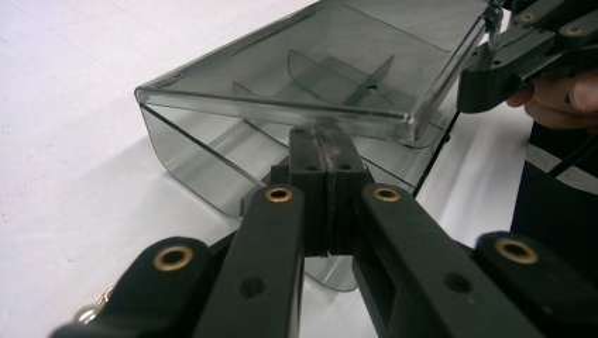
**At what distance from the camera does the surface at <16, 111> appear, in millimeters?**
179

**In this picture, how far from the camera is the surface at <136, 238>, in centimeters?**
14.3

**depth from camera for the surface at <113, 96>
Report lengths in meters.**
0.201

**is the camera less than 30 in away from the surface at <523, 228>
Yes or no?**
Yes.

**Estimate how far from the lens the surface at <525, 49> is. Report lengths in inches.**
5.1

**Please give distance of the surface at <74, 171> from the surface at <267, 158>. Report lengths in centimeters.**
10.3

